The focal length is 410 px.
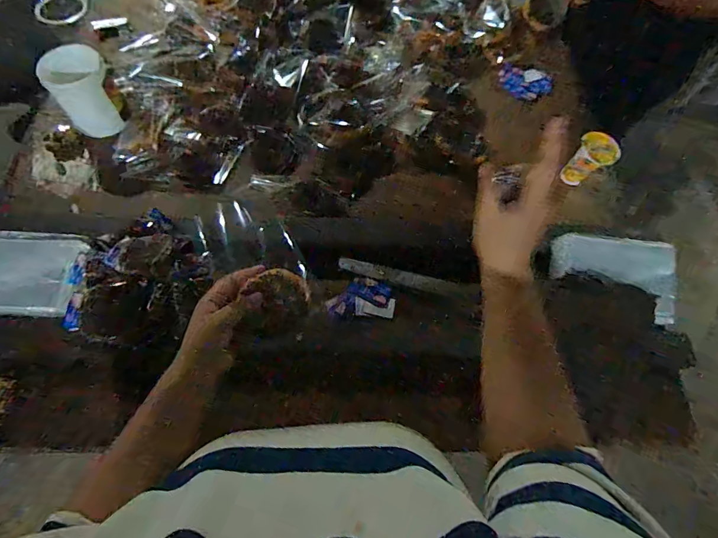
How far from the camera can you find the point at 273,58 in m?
0.901

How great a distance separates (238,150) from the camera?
33.32 inches

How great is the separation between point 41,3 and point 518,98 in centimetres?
102.4

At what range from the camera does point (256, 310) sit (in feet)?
1.650

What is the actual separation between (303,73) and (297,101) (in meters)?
0.072

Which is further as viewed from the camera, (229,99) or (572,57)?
(572,57)

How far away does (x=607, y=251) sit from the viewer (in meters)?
0.709

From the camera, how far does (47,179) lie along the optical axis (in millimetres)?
796

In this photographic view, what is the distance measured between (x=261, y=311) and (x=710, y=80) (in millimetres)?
927

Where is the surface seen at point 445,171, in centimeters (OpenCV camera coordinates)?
(17.4, -19.8, 82.6)

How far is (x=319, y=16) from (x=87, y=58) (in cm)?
52.0

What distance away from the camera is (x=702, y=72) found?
784 mm

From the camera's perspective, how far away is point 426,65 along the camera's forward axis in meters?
0.944

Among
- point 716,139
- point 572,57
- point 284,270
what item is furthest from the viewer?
point 572,57

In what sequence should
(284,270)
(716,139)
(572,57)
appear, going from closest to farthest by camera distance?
(284,270) < (716,139) < (572,57)

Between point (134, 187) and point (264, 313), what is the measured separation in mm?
506

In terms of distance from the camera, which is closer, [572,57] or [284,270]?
[284,270]

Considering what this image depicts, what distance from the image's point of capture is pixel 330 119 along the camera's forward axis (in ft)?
2.778

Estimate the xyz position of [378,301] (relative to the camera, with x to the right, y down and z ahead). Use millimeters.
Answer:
(34, 58, 717)

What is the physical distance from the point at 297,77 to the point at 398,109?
228 millimetres

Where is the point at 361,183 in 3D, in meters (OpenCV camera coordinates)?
(0.004, -0.174, 0.829)

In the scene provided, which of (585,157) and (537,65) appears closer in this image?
(585,157)

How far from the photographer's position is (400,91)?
0.883 metres
